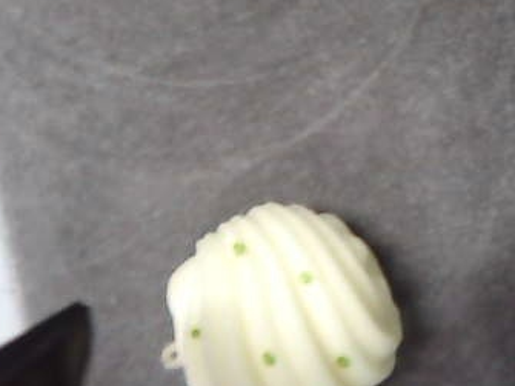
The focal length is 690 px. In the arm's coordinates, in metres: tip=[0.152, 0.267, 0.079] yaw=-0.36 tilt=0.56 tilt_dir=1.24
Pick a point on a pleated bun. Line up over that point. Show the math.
Pleated bun: pixel (286, 332)
Going straight down, the gripper lands at: (312, 317)
Error right in the picture ≈ -0.006 m
Error up in the picture ≈ -0.003 m
Picture right, in the arm's axes = (cos(yaw), sin(yaw)) = (cos(-0.36), sin(-0.36)) = (0.936, -0.352)
Picture up, in the arm's axes = (-sin(yaw), cos(yaw)) = (0.352, 0.936)
Move = error right * picture right + error up * picture up = -0.006 * (0.936, -0.352) + (-0.003) * (0.352, 0.936) = (-0.007, -0.001) m
Goal = tip + move = (0.152, 0.267) + (-0.007, -0.001) = (0.145, 0.266) m
Length of the move = sqrt((-0.007)^2 + (-0.001)^2) = 0.007 m
Lined up before the move (within 0.02 m)? 0.007 < 0.02, so yes
